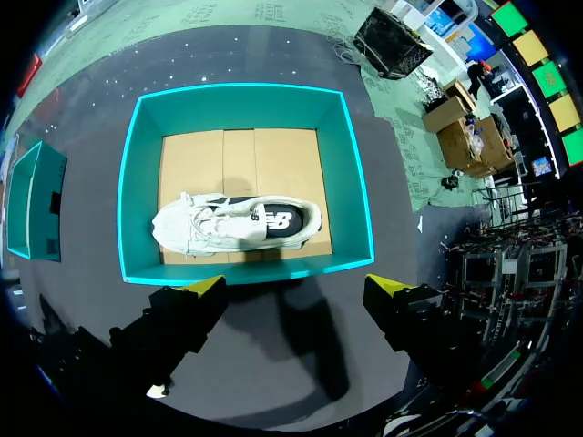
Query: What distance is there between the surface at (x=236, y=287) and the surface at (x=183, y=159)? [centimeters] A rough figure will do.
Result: About 28 centimeters.
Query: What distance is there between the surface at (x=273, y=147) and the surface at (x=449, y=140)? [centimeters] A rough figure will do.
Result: About 231 centimeters.
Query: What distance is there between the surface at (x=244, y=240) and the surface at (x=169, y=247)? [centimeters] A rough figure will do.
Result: About 13 centimeters.
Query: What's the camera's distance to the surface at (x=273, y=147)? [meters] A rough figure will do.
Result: 0.39 meters, roughly.
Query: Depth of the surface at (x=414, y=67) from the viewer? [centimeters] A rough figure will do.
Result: The depth is 146 centimeters.
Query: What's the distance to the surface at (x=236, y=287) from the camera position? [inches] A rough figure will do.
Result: About 13 inches.
